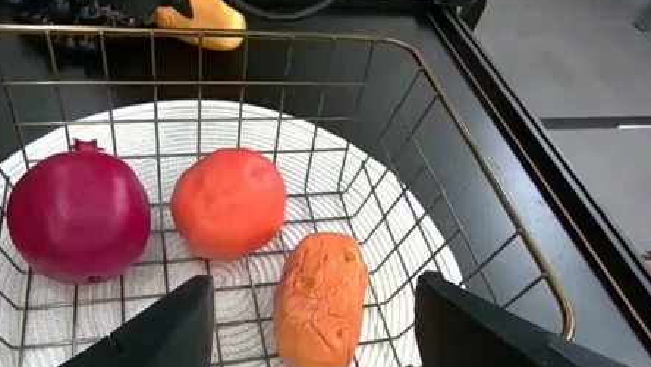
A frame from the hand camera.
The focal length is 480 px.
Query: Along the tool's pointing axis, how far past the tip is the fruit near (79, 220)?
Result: Something like 14.8 cm.
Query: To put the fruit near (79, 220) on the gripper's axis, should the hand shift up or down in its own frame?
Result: Move the gripper down.
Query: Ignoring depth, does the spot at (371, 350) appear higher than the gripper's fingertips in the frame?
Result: No.
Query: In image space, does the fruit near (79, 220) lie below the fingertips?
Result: No.
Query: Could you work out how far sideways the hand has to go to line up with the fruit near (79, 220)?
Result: Something like 12.1 cm left.
